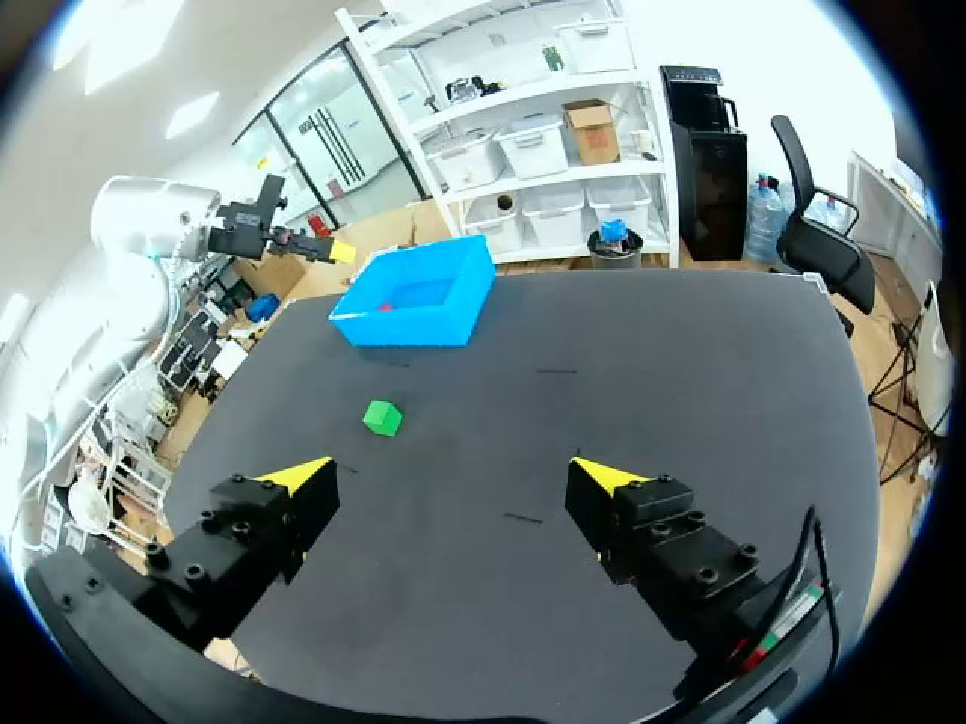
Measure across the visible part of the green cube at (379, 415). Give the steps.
Real size ≈ 4.2 cm
Endpoints: (367, 410), (400, 426)
Size in the image = √((400 - 367)² + (426 - 410)²) = 37 px
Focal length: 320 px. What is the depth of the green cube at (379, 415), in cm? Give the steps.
Depth = focal length × real size / size in the image = 320 × 4.2 / 37 = 36.3 cm
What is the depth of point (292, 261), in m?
3.07
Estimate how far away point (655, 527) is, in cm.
6.6
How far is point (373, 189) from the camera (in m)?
3.53
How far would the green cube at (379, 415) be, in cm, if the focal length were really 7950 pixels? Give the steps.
Depth = focal length × real size / size in the image = 7950 × 4.2 / 37 = 902.4 cm
